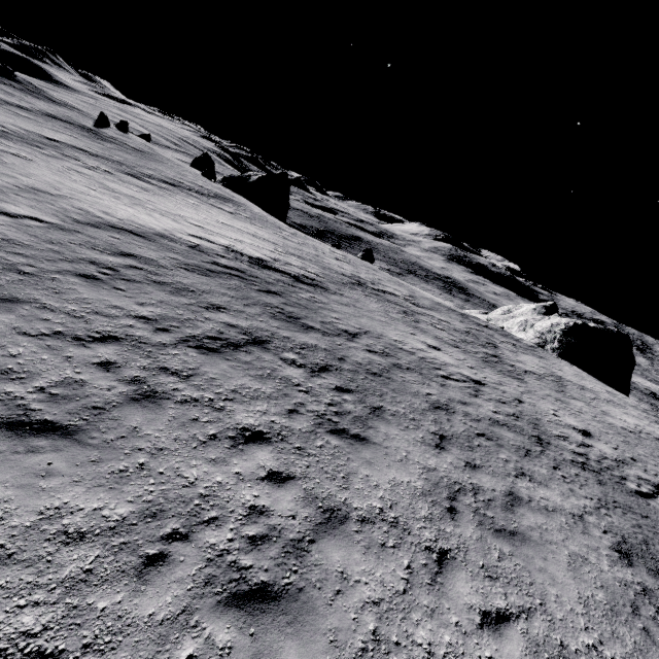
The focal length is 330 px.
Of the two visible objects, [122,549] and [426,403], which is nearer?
[122,549]

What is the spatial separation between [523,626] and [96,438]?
24.9 ft

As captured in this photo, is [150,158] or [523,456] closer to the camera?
[523,456]

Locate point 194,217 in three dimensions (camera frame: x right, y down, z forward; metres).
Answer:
(-8.87, -7.32, 21.59)

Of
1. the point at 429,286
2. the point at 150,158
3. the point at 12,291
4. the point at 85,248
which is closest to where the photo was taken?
the point at 12,291

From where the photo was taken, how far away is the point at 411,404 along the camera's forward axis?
35.7 ft

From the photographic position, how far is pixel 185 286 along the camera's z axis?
11648mm

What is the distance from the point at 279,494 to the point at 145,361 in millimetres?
4171

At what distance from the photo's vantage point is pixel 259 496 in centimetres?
552

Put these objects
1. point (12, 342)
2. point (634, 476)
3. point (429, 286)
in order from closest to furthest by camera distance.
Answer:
point (12, 342) < point (634, 476) < point (429, 286)

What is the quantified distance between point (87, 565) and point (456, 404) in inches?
454

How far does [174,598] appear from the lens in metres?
3.87

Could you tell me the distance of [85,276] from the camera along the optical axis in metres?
9.45

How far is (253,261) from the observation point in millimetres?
18359

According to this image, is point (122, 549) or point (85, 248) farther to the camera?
point (85, 248)

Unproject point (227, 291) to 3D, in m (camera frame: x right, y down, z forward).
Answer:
(-3.98, -1.46, 12.80)

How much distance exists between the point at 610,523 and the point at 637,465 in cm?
764

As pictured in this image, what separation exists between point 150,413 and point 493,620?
22.2 feet

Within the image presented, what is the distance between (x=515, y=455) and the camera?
10.7 metres

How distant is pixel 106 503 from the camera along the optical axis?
447cm

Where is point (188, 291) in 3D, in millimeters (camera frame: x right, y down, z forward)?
(-4855, -1298, 11383)

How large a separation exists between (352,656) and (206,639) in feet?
5.96

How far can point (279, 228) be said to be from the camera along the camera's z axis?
3247cm
